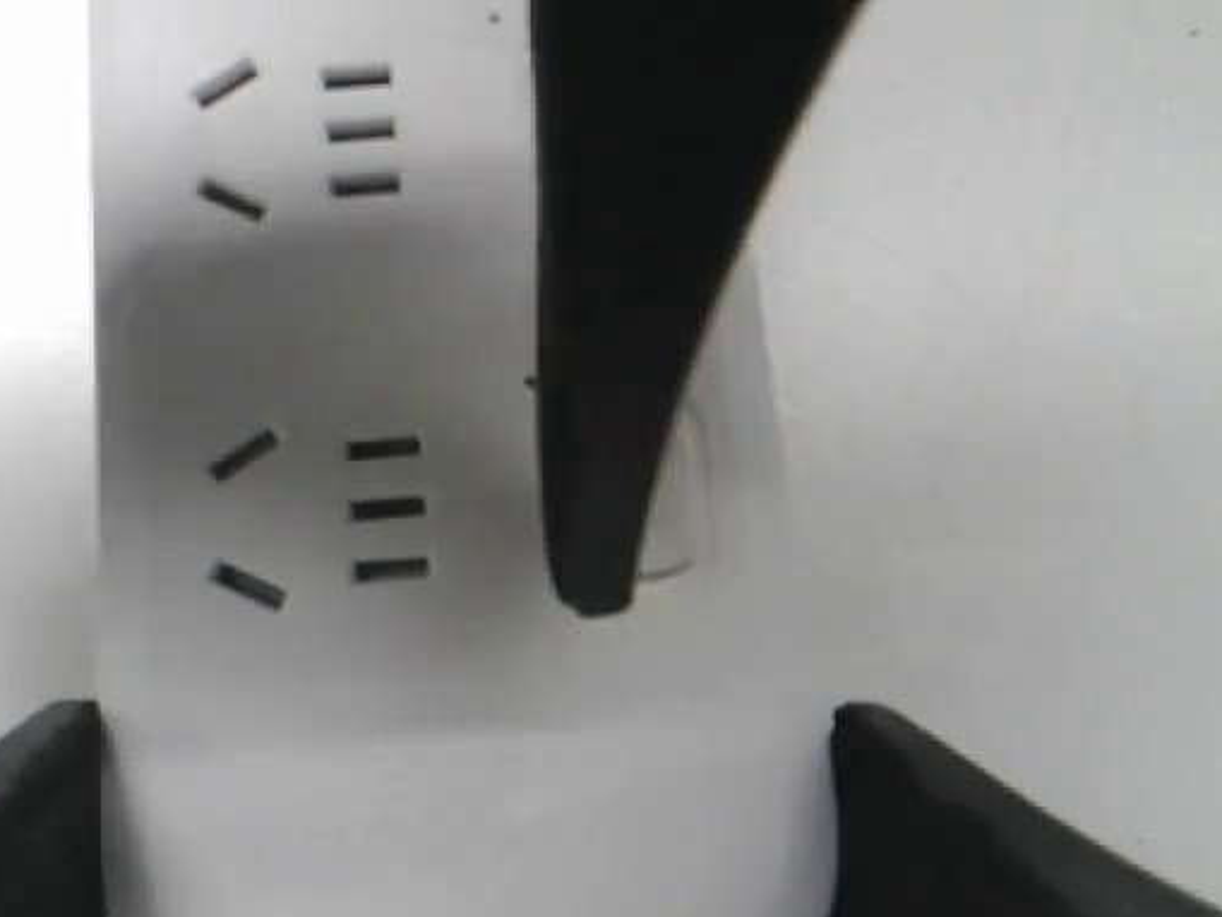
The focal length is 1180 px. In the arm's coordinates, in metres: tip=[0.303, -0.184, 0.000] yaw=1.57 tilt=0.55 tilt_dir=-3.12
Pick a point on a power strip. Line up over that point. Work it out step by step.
Power strip: pixel (466, 819)
Spot straight below the gripper: (478, 837)
Error right in the image ~ -0.001 m
Error up in the image ~ 0.003 m
Image right, in the arm's axes = (cos(yaw), sin(yaw)) = (cos(1.57), sin(1.57)) = (0.001, 1.000)
Image up, in the arm's axes = (-sin(yaw), cos(yaw)) = (-1.000, 0.001)
Move = error right * image right + error up * image up = -0.001 * (0.001, 1.000) + 0.003 * (-1.000, 0.001) = (-0.003, -0.001) m
Goal = tip + move = (0.303, -0.184) + (-0.003, -0.001) = (0.300, -0.185) m
Length of the move = sqrt((-0.003)**2 + (-0.001)**2) = 0.003 m
Lined up before moving (within 0.02 m)? 0.003 < 0.02, so yes
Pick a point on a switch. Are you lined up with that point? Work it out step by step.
Switch: pixel (687, 514)
Spot straight below the gripper: (478, 837)
Error right in the image ~ 0.021 m
Error up in the image ~ 0.031 m
Image right, in the arm's axes = (cos(yaw), sin(yaw)) = (cos(1.57), sin(1.57)) = (0.001, 1.000)
Image up, in the arm's axes = (-sin(yaw), cos(yaw)) = (-1.000, 0.001)
Move = error right * image right + error up * image up = 0.021 * (0.001, 1.000) + 0.031 * (-1.000, 0.001) = (-0.031, 0.021) m
Goal = tip + move = (0.303, -0.184) + (-0.031, 0.021) = (0.272, -0.163) m
Length of the move = sqrt((-0.031)**2 + 0.021**2) = 0.037 m
Lined up (within 0.02 m)? 0.037 >= 0.02, so no
